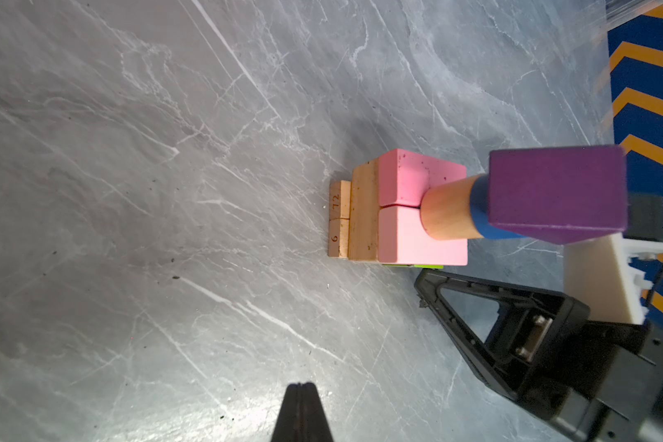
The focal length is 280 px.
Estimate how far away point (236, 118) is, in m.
0.173
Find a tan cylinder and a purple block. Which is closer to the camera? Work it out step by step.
Tan cylinder: at (447, 221), depth ≈ 14.3 cm
Purple block: at (557, 191), depth ≈ 10.2 cm
Comparison: 10.2 < 14.3
Closer: purple block
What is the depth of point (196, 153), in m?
0.161
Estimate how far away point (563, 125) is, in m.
0.381
